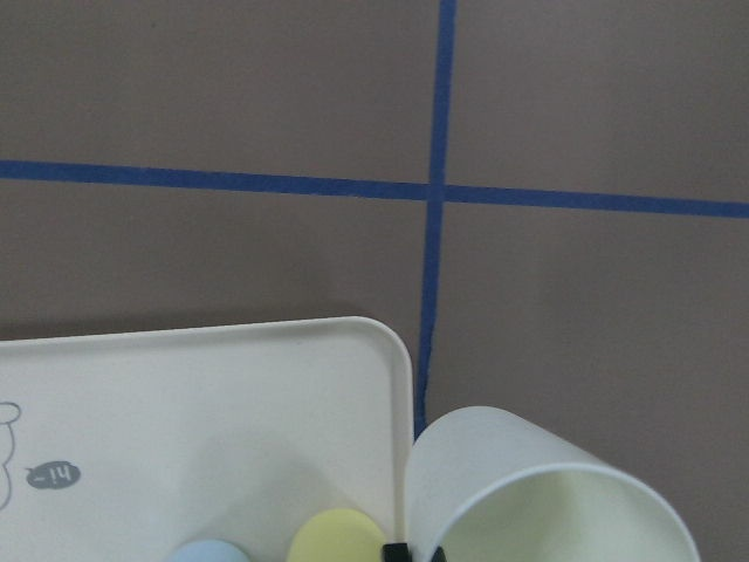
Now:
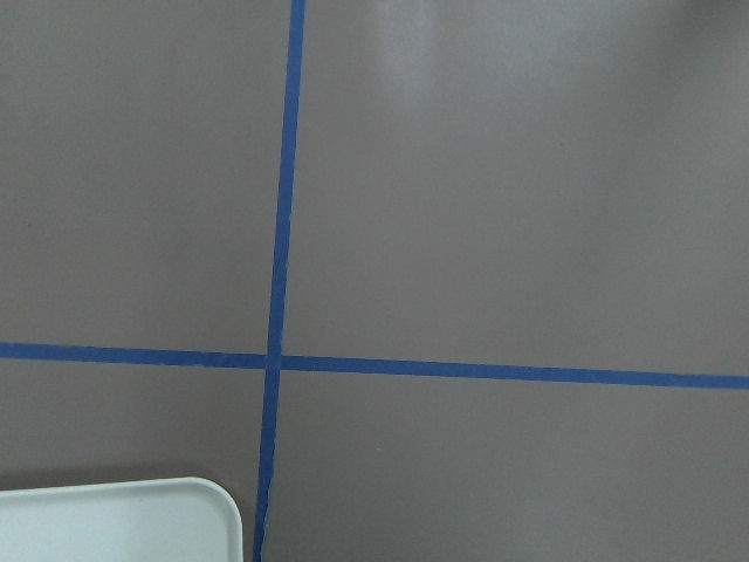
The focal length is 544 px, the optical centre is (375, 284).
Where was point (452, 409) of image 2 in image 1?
[625, 247]
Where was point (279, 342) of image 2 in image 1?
[441, 170]
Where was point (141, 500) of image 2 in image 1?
[299, 342]
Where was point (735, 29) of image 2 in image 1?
out of view
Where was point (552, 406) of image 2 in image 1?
[729, 246]
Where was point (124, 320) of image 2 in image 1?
[270, 142]
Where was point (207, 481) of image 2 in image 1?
[370, 320]
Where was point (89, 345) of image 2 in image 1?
[233, 172]
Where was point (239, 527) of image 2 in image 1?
[406, 363]
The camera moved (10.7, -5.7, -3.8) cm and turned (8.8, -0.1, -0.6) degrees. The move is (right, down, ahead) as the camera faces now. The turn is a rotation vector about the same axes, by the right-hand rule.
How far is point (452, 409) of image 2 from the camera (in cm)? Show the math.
In image 1: (625, 247)
Lens distortion: small
Without the rotation = (625, 247) rotated by (-8.8, 0.1, 0.6) degrees = (627, 333)
Shift in x = 627 - 452 = 175 px
Pixels from centre = 627 - 375 = 252 px
Depth = (focal length × move right - pixels from centre × move ahead) / shift = (544 × 10.7 - 252 × (-3.8)) / 175 = (5820.8 - (-957.6)) / 175 = 6778.4 / 175 = 38.7 cm
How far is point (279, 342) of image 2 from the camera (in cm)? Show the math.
In image 1: (441, 170)
Lens distortion: small
Without the rotation = (441, 170) rotated by (-8.8, 0.1, 0.6) degrees = (441, 256)
Shift in x = 441 - 279 = 162 px
Pixels from centre = 441 - 375 = 66 px
Depth = (focal length × move right - pixels from centre × move ahead) / shift = (544 × 10.7 - 66 × (-3.8)) / 162 = (5820.8 - (-250.8)) / 162 = 6071.6 / 162 = 37.5 cm
